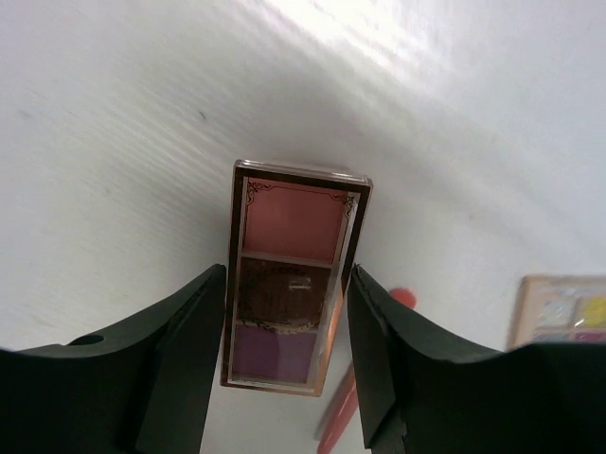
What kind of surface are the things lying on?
They are on a plain, pale whitish-grey surface.

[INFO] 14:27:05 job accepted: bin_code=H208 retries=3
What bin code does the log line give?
H208

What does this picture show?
Two black gripper fingers are around a small clear-cased makeup palette with reddish, brown and purple pans, above a pale surface with a thin red stick-like item and part of another palette on it.

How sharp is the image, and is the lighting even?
The image is rather soft and blurry, with a bright glare towards the top.

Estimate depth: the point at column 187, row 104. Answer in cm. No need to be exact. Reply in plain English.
That's 14 cm.

